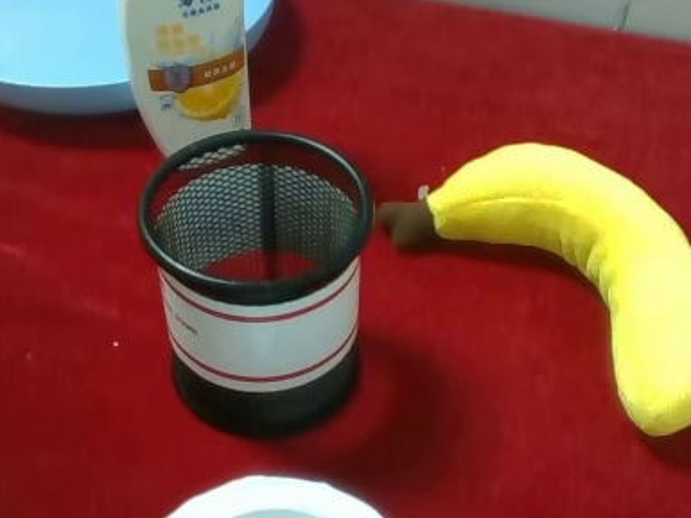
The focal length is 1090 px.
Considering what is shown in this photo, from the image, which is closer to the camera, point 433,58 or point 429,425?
point 429,425

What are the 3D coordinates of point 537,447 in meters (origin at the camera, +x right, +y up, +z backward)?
(0.079, -0.077, -0.446)

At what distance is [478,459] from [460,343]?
0.061 m

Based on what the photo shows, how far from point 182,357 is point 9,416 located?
0.079m

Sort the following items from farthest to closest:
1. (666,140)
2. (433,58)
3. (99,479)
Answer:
(433,58) > (666,140) > (99,479)

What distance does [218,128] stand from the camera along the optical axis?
1.818 feet

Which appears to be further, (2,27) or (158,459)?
(2,27)

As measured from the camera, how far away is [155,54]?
513 millimetres

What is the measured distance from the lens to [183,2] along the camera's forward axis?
1.628 ft

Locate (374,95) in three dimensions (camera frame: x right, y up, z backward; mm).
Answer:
(16, 91, -610)

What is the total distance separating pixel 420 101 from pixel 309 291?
0.795ft

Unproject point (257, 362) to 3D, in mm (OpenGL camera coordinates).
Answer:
(-33, -39, -415)

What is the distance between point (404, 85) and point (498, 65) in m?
0.058

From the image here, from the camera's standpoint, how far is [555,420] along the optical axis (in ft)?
1.494

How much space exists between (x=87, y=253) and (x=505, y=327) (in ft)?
0.653

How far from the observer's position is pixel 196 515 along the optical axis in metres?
0.380

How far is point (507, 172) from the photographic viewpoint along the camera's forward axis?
0.504 meters

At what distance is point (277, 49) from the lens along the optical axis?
63.9 cm

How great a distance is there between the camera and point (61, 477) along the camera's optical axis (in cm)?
43.4

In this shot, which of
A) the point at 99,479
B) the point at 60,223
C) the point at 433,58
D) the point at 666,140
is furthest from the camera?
the point at 433,58

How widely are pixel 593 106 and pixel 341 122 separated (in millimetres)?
141

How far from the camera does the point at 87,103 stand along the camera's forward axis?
0.572 m

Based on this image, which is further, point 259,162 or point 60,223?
point 60,223
